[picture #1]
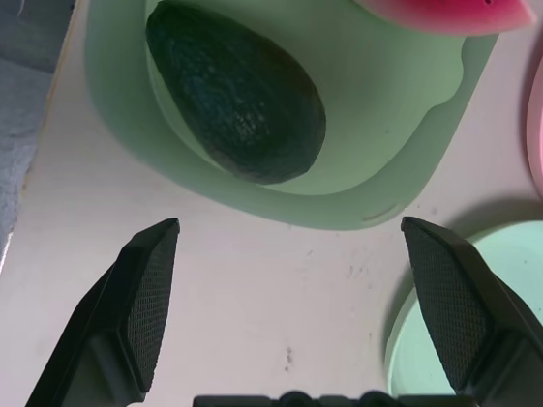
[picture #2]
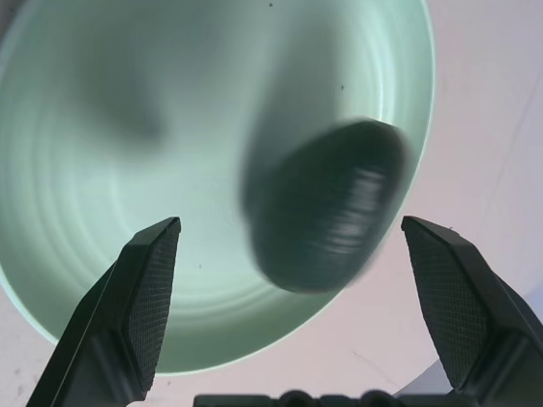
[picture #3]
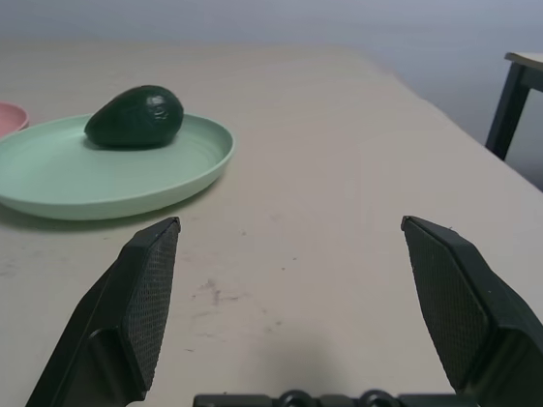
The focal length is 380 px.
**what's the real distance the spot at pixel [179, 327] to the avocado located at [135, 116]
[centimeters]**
20.8 cm.

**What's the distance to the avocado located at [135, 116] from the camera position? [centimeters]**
32.5 cm.

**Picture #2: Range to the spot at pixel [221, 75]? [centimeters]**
14.9 cm.

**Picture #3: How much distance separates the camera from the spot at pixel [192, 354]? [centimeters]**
17.3 cm.

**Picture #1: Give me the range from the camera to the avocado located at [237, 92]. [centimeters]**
15.5 cm.

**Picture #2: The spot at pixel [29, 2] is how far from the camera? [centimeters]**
11.2 cm.

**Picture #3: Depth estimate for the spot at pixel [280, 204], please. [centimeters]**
29.1 cm.

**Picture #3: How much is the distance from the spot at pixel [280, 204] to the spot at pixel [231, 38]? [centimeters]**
75.2 cm.

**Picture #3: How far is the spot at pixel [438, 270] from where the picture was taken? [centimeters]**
10.3 cm.

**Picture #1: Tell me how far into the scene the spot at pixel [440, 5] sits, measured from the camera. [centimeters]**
17.4 cm.

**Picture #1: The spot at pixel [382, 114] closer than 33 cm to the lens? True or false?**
True.

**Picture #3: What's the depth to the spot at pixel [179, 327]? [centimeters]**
18.6 cm.

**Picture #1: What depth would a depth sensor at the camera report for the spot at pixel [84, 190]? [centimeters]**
19.6 cm.

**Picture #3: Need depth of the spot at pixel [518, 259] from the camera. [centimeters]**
24.1 cm.

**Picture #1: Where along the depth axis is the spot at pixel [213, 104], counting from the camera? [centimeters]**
15.8 cm.

